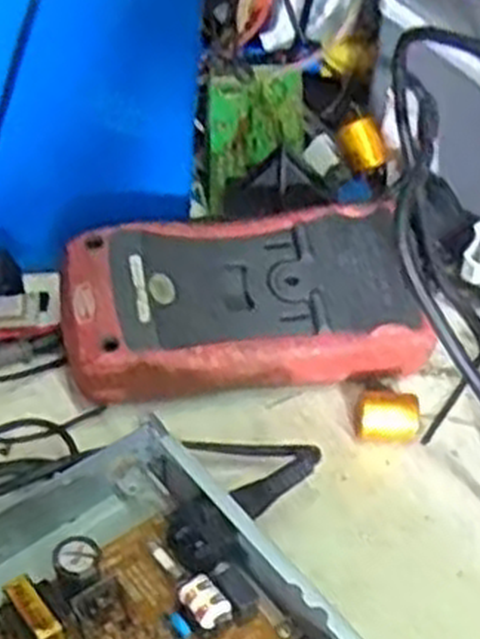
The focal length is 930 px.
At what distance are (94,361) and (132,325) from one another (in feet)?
0.07

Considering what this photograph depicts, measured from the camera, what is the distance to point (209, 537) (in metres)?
0.34

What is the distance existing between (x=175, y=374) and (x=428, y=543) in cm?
13.2

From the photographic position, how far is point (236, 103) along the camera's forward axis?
1.765ft

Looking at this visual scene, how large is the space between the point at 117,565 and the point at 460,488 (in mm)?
159

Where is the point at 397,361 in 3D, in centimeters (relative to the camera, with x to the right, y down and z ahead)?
(7.3, 2.1, 44.1)

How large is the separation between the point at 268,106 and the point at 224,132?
0.095ft

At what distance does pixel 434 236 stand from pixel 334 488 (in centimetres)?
15.0

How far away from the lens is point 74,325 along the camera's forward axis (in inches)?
16.34

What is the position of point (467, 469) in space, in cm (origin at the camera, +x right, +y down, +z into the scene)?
(10.2, 6.8, 42.1)

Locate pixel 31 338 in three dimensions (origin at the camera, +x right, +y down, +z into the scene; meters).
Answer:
(-0.101, 0.010, 0.447)

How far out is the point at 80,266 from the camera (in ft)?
1.38

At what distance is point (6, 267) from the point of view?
44.4 centimetres

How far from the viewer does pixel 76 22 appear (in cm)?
39.4

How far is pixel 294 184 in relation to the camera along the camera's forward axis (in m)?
0.48

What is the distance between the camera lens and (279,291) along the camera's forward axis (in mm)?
436

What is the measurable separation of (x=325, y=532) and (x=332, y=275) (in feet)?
0.40

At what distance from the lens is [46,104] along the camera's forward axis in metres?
0.42
